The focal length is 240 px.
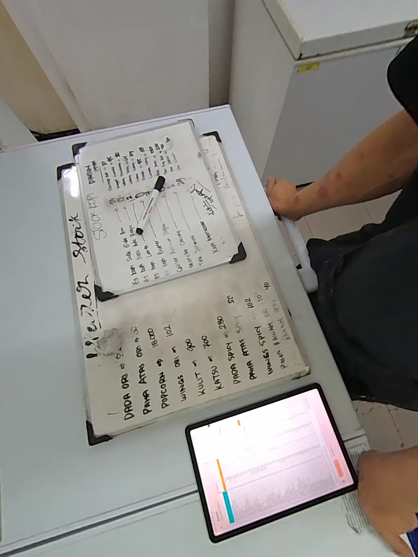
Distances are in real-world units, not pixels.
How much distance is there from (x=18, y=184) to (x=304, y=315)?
0.748 metres

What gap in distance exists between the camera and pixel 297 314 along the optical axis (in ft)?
1.533

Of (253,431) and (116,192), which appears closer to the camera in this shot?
(253,431)

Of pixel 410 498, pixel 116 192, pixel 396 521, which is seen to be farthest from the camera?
pixel 116 192

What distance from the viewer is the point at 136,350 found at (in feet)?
1.469

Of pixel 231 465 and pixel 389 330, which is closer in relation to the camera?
pixel 389 330

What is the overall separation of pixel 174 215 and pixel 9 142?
504 millimetres

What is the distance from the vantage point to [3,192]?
0.585 m

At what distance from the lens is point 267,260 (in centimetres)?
50.0

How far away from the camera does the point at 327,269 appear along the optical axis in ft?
1.420

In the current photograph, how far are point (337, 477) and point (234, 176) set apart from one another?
0.615 meters

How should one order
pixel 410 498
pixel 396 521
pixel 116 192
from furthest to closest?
pixel 116 192
pixel 396 521
pixel 410 498

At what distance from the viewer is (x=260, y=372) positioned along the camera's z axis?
0.434m

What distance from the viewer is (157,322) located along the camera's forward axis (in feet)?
1.519

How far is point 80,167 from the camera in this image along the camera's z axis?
57.1 centimetres

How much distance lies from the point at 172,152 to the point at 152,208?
0.171 metres

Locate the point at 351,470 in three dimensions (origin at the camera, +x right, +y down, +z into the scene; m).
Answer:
(0.239, 0.322, 0.398)

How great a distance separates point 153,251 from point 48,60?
1323 millimetres

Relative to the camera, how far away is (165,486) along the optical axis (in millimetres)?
393

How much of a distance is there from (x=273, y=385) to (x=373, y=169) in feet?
1.245

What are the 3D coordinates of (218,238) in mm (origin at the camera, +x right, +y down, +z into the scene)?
(21, -85, 506)

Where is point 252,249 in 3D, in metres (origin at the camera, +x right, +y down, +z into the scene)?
(0.092, -0.061, 0.503)

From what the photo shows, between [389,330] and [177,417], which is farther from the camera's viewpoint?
[177,417]
